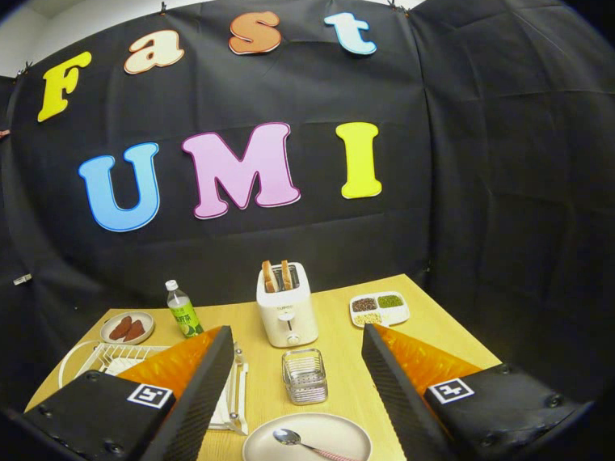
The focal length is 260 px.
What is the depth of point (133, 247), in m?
0.796
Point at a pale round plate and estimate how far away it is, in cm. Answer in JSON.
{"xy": [143, 316], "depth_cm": 72.0}
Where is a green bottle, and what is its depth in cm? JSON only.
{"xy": [179, 304], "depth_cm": 59.1}
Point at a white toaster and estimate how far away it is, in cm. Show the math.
Pixel: (287, 310)
Edges: (259, 310), (311, 300)
Span in pixels = √((311 − 259)² + (310 − 300)²) = 53 px
Real span ≈ 11.7 cm
Depth = focal length × real span / span in pixels = 260 × 11.7 / 53 = 57.4 cm
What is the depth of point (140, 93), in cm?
67.5
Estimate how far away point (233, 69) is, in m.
0.727
